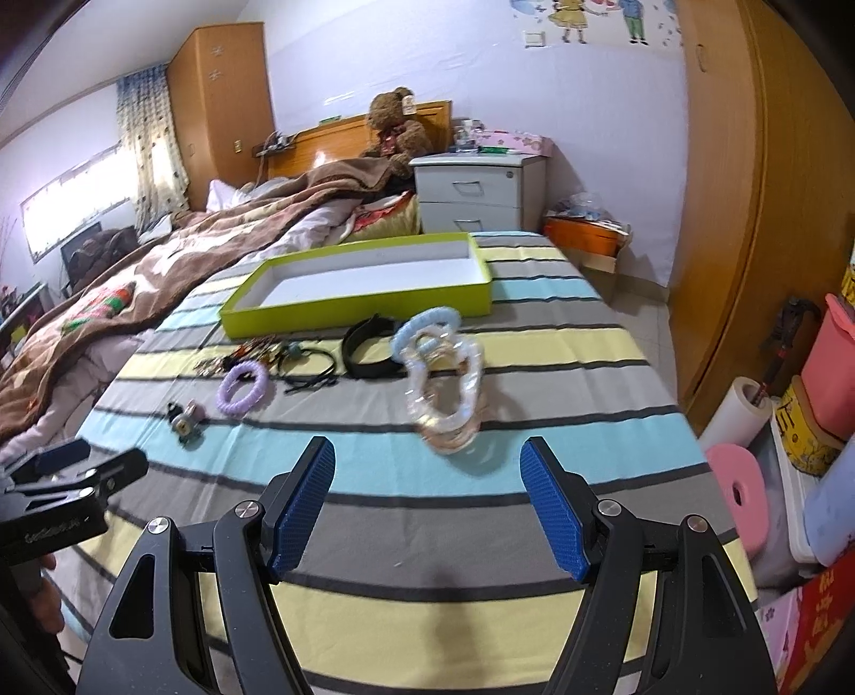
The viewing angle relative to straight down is 53 degrees.
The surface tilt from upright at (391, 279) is 89 degrees.
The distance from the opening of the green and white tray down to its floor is 3.1 cm.
